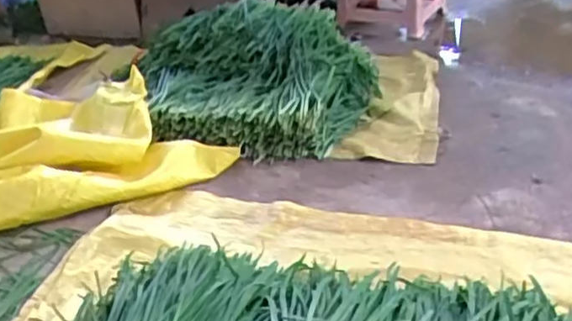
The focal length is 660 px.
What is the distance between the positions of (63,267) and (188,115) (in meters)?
0.462

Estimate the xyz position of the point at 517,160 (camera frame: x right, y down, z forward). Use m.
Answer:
(0.469, 0.000, 1.364)

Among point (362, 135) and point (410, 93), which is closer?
point (362, 135)

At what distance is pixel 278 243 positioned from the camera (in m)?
1.140

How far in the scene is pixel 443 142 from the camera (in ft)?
4.743

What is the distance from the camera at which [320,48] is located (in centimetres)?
161.1

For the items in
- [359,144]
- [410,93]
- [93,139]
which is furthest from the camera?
[410,93]

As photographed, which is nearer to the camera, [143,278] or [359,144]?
[143,278]

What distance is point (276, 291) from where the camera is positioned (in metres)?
0.926

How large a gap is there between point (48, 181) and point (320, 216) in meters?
0.500

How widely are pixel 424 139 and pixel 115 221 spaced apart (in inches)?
27.73

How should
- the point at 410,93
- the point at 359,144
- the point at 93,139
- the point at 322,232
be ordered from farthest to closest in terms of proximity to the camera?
the point at 410,93, the point at 359,144, the point at 93,139, the point at 322,232

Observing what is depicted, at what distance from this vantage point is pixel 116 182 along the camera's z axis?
123.4 centimetres

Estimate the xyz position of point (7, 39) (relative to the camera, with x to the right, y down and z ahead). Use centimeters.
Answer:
(-87.0, -38.0, 201.5)

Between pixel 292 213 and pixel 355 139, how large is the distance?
0.338 m

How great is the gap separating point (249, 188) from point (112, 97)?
39.6 cm

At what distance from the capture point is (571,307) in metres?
0.961

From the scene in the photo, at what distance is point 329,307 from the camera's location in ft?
2.791

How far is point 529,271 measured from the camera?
3.419ft

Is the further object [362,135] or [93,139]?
[362,135]

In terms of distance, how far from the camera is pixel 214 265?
37.21 inches

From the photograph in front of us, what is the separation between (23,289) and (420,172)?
0.797 metres

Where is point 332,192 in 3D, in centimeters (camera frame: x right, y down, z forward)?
(9.1, 6.2, 129.5)
